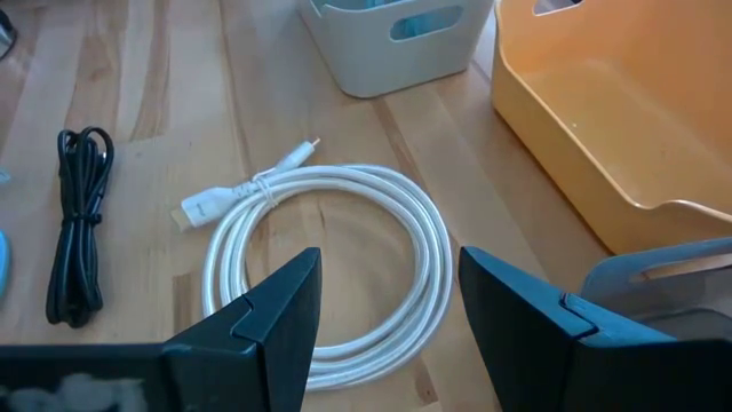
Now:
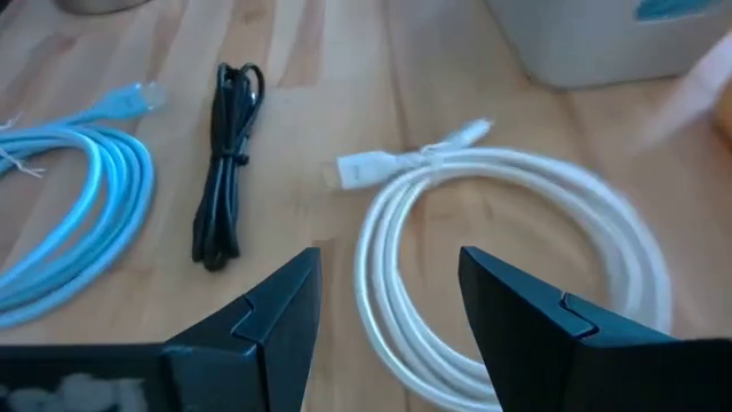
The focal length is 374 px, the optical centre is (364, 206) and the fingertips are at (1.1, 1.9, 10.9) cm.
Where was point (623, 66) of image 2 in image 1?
[406, 74]
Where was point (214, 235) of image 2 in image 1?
[67, 296]
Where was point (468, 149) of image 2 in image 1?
[293, 170]
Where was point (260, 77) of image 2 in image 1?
[105, 136]
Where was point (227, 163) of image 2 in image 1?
[78, 225]
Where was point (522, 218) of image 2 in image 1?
[349, 218]
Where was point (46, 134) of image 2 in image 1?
out of view
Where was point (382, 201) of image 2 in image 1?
[223, 231]
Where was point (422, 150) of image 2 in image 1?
[254, 178]
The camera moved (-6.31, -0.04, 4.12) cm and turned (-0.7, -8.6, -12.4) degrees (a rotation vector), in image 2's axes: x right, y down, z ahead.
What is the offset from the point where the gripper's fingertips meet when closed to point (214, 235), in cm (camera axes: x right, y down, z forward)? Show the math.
Match in image 1: (67, 296)
Lens distortion: small
Corrected for the turn = (67, 296) rotated by (0.7, 8.6, 12.4) degrees = (139, 229)
Parallax in x = 139 - 214 = -75 px
Pixels from centre = 139 - 364 = -225 px
Depth = (focal length * move right - pixels from centre * move ahead) / parallax = (374 * (-6.31) - (-225) * 4.12) / (-75) = (-2359.94 - (-927)) / (-75) = -1432.94 / (-75) = 19.1 cm
Right of the camera = (x - centre x) * depth / focal length = (214 - 364) * 19.1 / 374 = -7.7 cm
Down from the camera = (y - centre y) * depth / focal length = (235 - 206) * 19.1 / 374 = 1.5 cm
Offset = (right, down, depth) - fingertips = (-7.7, 1.5, 19.1) - (1.1, 1.9, 10.9) = (-8.8, -0.4, 8.2) cm
Is that point where the fingertips would close? no
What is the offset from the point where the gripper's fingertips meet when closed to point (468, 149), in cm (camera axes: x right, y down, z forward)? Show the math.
Match in image 1: (293, 170)
Lens distortion: small
Corrected for the turn = (293, 170) rotated by (0.7, 8.6, 12.4) degrees = (359, 158)
Parallax in x = 359 - 468 = -109 px
Pixels from centre = 359 - 364 = -5 px
Depth = (focal length * move right - pixels from centre * move ahead) / parallax = (374 * (-6.31) - (-5) * 4.12) / (-109) = (-2359.94 - (-20.6)) / (-109) = -2339.34 / (-109) = 21.5 cm
Right of the camera = (x - centre x) * depth / focal length = (468 - 364) * 21.5 / 374 = 6.0 cm
Down from the camera = (y - centre y) * depth / focal length = (149 - 206) * 21.5 / 374 = -3.3 cm
Offset = (right, down, depth) - fingertips = (6.0, -3.3, 21.5) - (1.1, 1.9, 10.9) = (4.9, -5.2, 10.6) cm
Is that point where the fingertips would close? no
